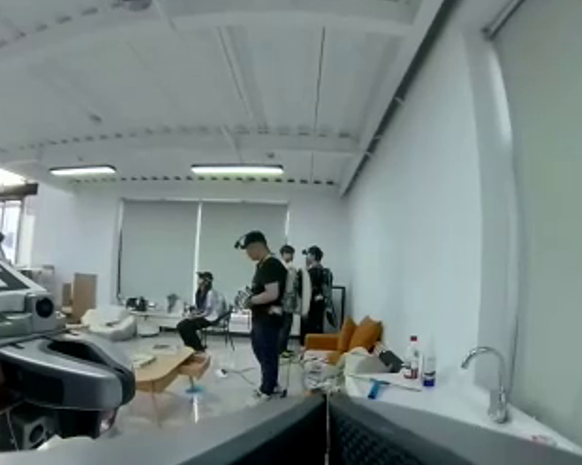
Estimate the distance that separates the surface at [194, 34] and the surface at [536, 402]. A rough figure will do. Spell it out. Nine feet
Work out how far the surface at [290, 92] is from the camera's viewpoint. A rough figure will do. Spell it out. Eight feet
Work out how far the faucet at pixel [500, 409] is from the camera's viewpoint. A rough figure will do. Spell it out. Two feet
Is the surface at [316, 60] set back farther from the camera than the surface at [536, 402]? Yes
